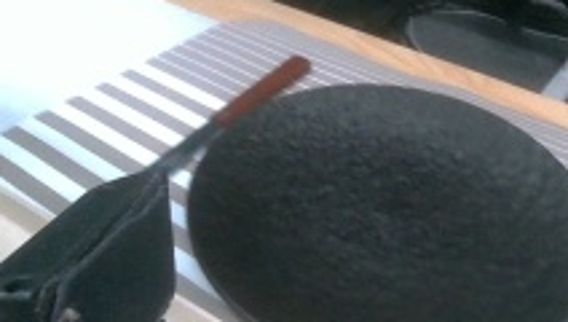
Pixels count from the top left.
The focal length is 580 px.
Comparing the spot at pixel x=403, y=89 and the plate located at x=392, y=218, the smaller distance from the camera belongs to the plate located at x=392, y=218.
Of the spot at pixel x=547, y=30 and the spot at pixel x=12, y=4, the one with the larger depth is the spot at pixel x=547, y=30.
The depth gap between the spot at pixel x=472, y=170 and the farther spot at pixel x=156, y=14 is 0.177 metres.
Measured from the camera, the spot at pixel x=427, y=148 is 0.344 metres away.
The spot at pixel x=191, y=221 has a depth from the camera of 0.282 metres.
